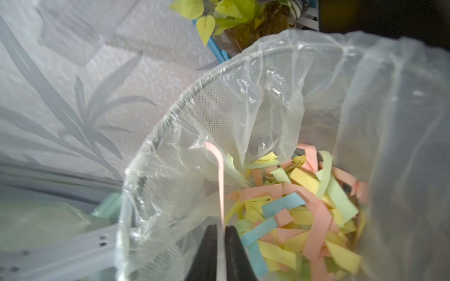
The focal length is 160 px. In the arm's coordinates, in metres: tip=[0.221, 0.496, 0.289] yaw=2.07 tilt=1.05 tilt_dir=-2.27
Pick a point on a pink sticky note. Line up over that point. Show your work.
Pink sticky note: pixel (324, 218)
Where the gripper would land: (220, 231)
Offset right in the image ≈ 0.051 m
Offset up in the image ≈ 0.016 m
Image right, in the arm's axes = (cos(yaw), sin(yaw)) = (cos(2.07), sin(2.07)) = (-0.479, 0.878)
Image up, in the arm's axes = (-sin(yaw), cos(yaw)) = (-0.878, -0.479)
Move = offset right × image right + offset up × image up = 0.051 × (-0.479, 0.878) + 0.016 × (-0.878, -0.479) = (-0.038, 0.037) m
Target = tip + move = (0.221, 0.496) + (-0.038, 0.037) = (0.183, 0.533) m
Length of the move = √((-0.038)² + 0.037²) = 0.053 m
Already lined up (within 0.02 m)? 0.053 ≥ 0.02, so no
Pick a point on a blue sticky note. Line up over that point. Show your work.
Blue sticky note: pixel (291, 201)
Where the gripper would land: (220, 231)
Offset right in the image ≈ 0.012 m
Offset up in the image ≈ 0.039 m
Image right, in the arm's axes = (cos(yaw), sin(yaw)) = (cos(2.07), sin(2.07)) = (-0.479, 0.878)
Image up, in the arm's axes = (-sin(yaw), cos(yaw)) = (-0.878, -0.479)
Move = offset right × image right + offset up × image up = 0.012 × (-0.479, 0.878) + 0.039 × (-0.878, -0.479) = (-0.040, -0.008) m
Target = tip + move = (0.221, 0.496) + (-0.040, -0.008) = (0.181, 0.488) m
Length of the move = √((-0.040)² + (-0.008)²) = 0.041 m
Already lined up (within 0.02 m)? 0.041 ≥ 0.02, so no
